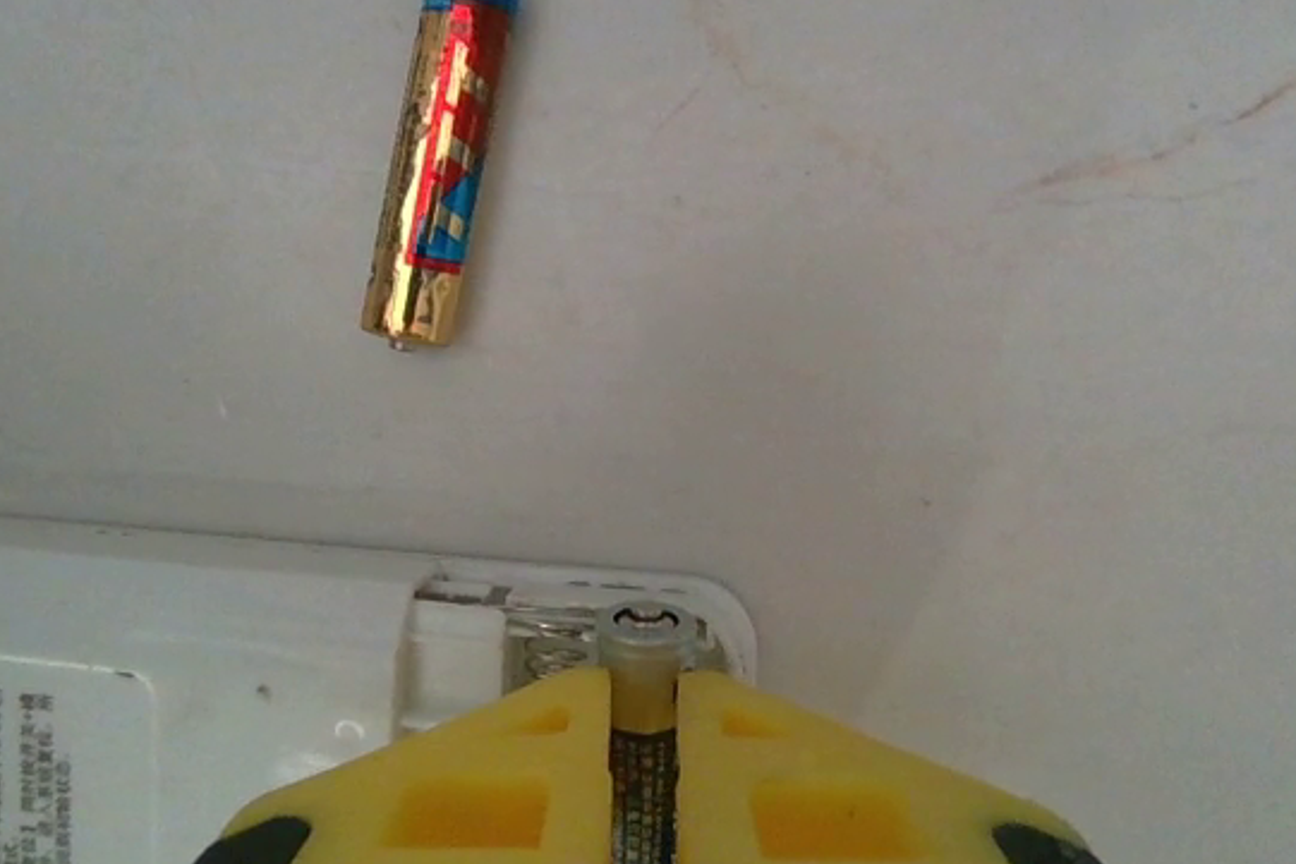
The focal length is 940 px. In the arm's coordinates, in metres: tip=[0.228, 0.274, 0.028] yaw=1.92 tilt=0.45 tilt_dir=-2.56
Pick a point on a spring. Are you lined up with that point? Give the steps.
Spring: pixel (552, 642)
Where the gripper would land: (650, 724)
Offset right in the image ≈ -0.010 m
Offset up in the image ≈ 0.009 m
Image right, in the arm's axes = (cos(yaw), sin(yaw)) = (cos(1.92), sin(1.92)) = (-0.342, 0.940)
Image up, in the arm's axes = (-sin(yaw), cos(yaw)) = (-0.940, -0.342)
Move = offset right × image right + offset up × image up = -0.010 × (-0.342, 0.940) + 0.009 × (-0.940, -0.342) = (-0.005, -0.012) m
Goal = tip + move = (0.228, 0.274) + (-0.005, -0.012) = (0.223, 0.262) m
Length of the move = √((-0.005)² + (-0.012)²) = 0.013 m
Lined up (within 0.02 m)? 0.013 < 0.02, so yes
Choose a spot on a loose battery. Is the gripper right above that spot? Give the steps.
Loose battery: pixel (444, 144)
Where the gripper would land: (650, 724)
Offset right in the image ≈ -0.023 m
Offset up in the image ≈ 0.059 m
Image right, in the arm's axes = (cos(yaw), sin(yaw)) = (cos(1.92), sin(1.92)) = (-0.342, 0.940)
Image up, in the arm's axes = (-sin(yaw), cos(yaw)) = (-0.940, -0.342)
Move = offset right × image right + offset up × image up = -0.023 × (-0.342, 0.940) + 0.059 × (-0.940, -0.342) = (-0.048, -0.042) m
Goal = tip + move = (0.228, 0.274) + (-0.048, -0.042) = (0.180, 0.232) m
Length of the move = √((-0.048)² + (-0.042)²) = 0.064 m
Lined up (within 0.02 m)? 0.064 ≥ 0.02, so no
